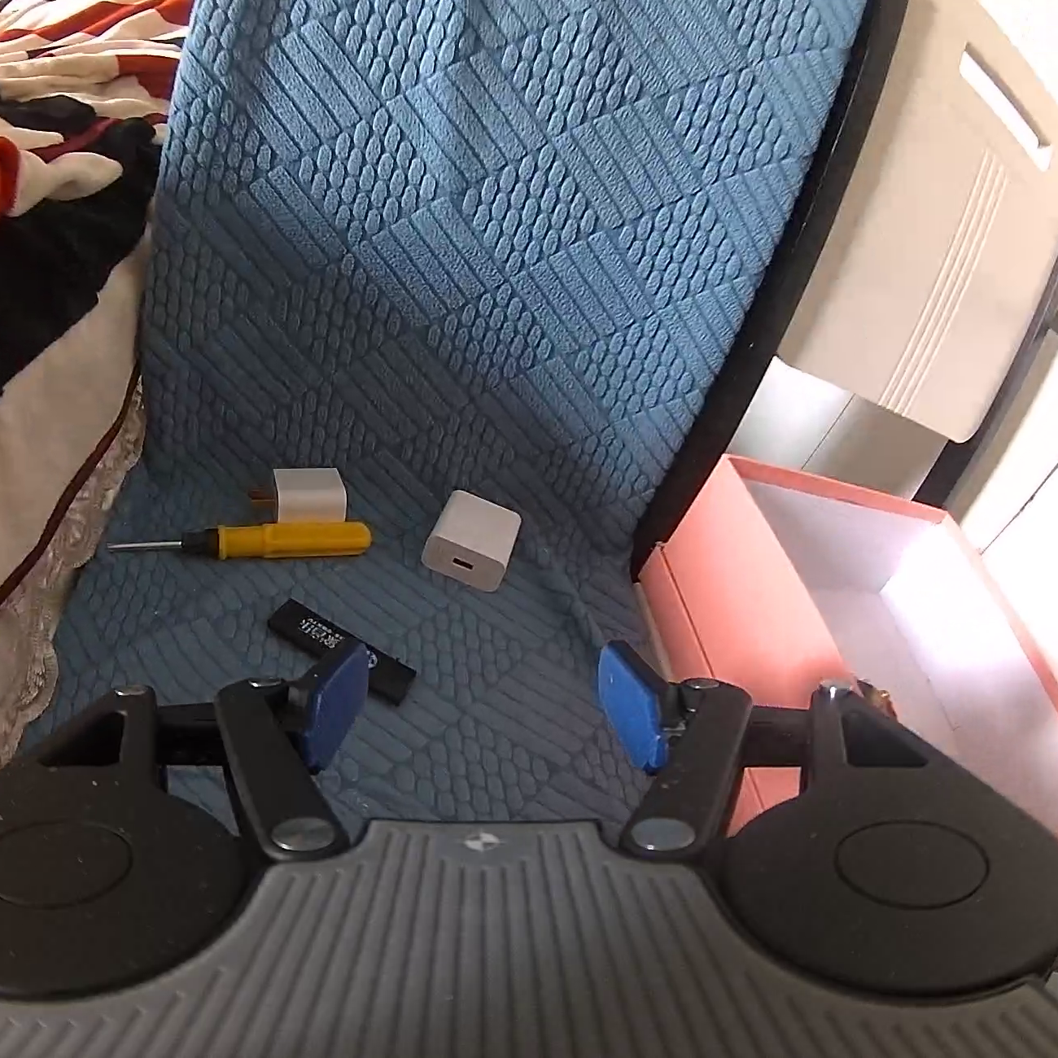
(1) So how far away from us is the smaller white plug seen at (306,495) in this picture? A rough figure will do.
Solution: I'd say 0.36 m.
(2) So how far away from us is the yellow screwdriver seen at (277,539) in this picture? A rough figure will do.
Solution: I'd say 0.35 m.
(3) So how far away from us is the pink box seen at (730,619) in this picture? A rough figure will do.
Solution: I'd say 0.37 m.
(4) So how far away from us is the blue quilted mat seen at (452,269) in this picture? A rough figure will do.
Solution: I'd say 0.33 m.
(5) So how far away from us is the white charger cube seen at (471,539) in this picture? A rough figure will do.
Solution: I'd say 0.38 m.
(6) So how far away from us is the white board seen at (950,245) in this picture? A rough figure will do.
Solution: I'd say 0.33 m.
